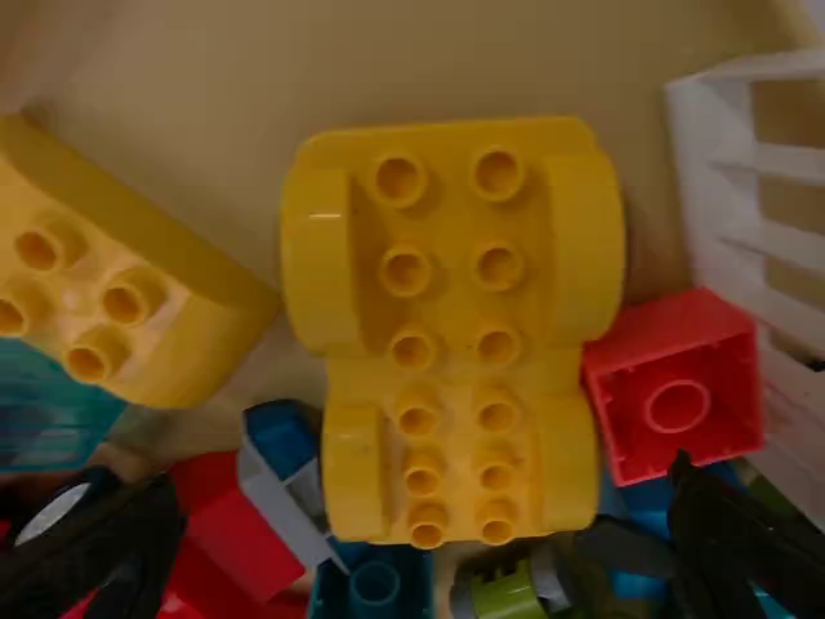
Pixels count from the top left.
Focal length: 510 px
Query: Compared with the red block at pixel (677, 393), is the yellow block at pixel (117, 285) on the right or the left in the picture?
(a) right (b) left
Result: b
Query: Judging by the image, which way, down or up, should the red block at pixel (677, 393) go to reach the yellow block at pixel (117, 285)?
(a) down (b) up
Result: b
